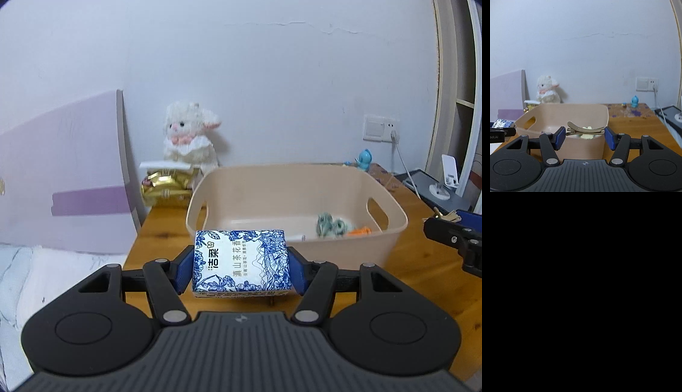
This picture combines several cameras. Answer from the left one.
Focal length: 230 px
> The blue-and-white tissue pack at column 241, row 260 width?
0.058 meters
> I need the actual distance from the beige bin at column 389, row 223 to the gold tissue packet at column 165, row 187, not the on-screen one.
0.455 meters
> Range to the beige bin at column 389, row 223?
0.287 meters
